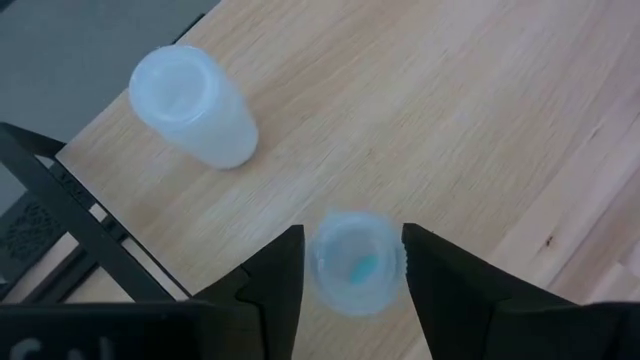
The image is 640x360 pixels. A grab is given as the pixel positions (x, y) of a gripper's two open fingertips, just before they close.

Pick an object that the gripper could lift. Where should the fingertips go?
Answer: [[161, 163], [254, 73]]

